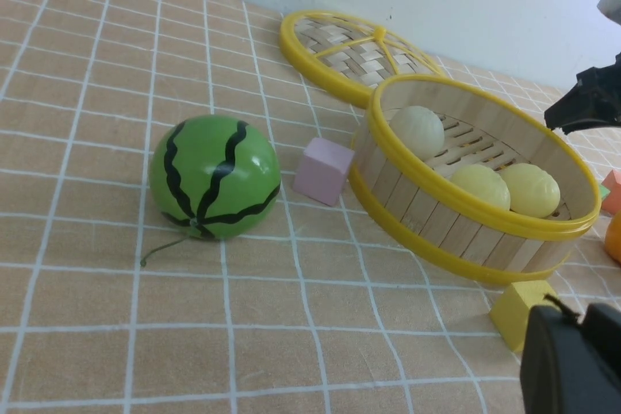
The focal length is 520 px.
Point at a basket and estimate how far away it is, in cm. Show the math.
Position in the image: (497, 246)
Endpoints: (362, 123), (575, 242)
Span in pixels = √((575 - 362)² + (242 - 123)²) = 244 px
Physical span ≈ 19.3 cm
Distance = focal length · physical span / span in pixels = 520 · 19.3 / 244 = 41.1 cm
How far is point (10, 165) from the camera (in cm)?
31.5
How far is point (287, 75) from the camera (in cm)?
55.0
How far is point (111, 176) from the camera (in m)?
0.341
